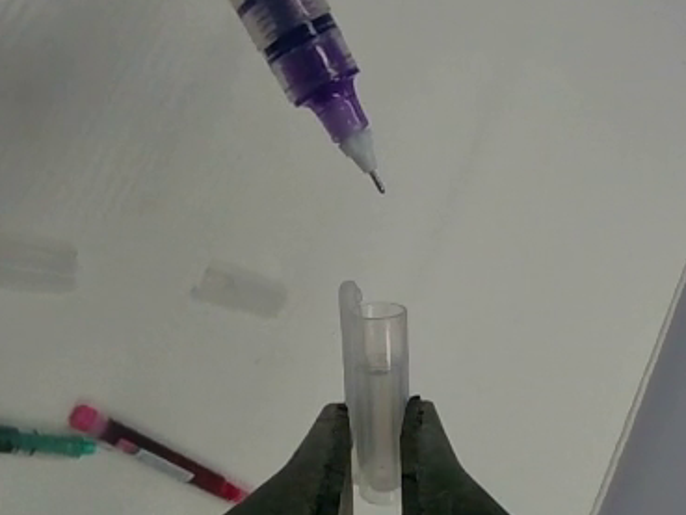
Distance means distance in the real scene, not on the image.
A straight line from point x=638, y=145 to point x=82, y=495 would be 446mm long.
The camera is separated from point x=372, y=395 by 137mm.
The 3D distance between point x=372, y=395 and point x=209, y=413 comes to 199mm.
The camera's distance to point x=209, y=413 comes out to 322mm.
The segment joining point x=229, y=116 and point x=19, y=383 has a length of 131mm.
The camera sees point x=19, y=383 at a depth of 267mm.
The camera depth at point x=82, y=495 is 287mm.
Comparing how far point x=77, y=6 and point x=229, y=116 are from the camera, the nearer is point x=77, y=6.
